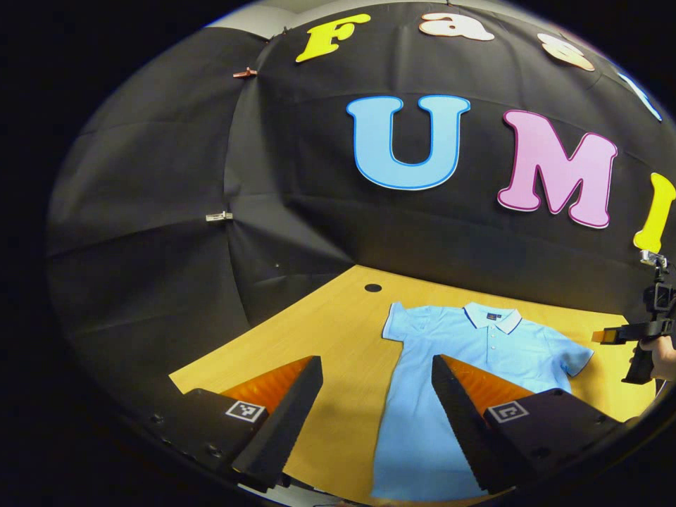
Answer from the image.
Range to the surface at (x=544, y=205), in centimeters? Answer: ~36.5 cm
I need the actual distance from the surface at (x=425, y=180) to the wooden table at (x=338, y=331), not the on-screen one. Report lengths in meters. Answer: ~0.465 m
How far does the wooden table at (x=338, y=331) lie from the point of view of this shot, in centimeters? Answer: ~46.9 cm
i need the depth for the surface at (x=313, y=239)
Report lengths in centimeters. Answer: ~79.8 cm
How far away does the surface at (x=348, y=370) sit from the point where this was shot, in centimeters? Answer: ~35.4 cm
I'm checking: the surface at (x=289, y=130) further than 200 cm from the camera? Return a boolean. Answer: false
